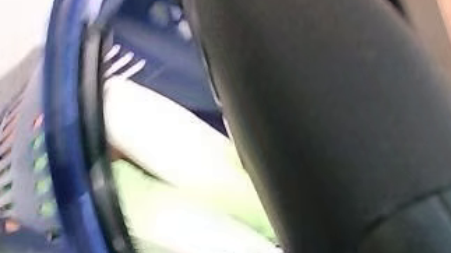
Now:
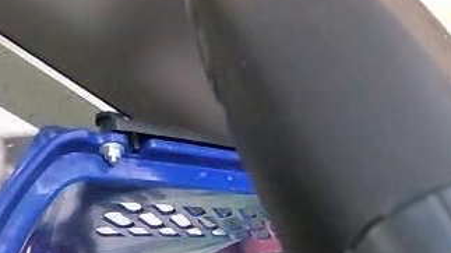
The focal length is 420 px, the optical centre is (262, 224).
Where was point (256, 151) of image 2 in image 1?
on the gripper
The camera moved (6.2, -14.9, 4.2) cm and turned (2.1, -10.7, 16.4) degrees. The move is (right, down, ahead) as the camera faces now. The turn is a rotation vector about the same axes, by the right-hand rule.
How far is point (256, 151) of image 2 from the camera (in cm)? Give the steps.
Match in image 1: it moves with the camera, so can't triangulate
Depth ≈ 6.6 cm
